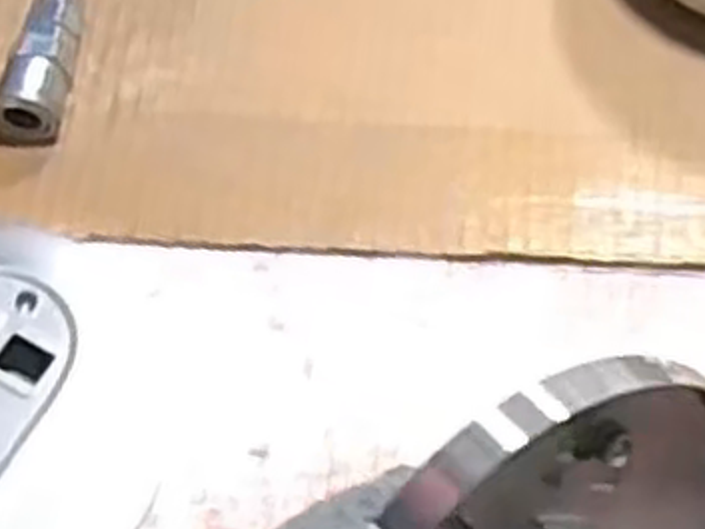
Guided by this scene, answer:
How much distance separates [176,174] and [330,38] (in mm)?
75

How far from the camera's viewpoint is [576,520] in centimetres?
34.1

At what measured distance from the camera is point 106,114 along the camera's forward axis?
0.469 metres

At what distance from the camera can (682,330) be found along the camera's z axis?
42.6 cm

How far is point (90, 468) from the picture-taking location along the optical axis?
416 millimetres

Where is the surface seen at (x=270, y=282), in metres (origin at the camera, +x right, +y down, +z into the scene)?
(-0.026, 0.005, 0.448)

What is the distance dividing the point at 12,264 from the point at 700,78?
0.239m

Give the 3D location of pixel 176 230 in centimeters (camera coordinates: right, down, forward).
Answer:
(-5.8, -1.2, 45.4)

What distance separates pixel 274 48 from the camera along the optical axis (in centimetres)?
48.1

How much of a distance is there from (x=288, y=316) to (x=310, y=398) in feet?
0.094

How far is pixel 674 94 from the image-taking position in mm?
456

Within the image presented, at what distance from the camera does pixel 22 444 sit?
0.414 meters

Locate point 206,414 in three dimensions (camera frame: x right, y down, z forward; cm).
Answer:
(-4.4, 4.5, 42.6)

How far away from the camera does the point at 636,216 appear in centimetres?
43.5

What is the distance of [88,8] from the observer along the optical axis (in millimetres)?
485
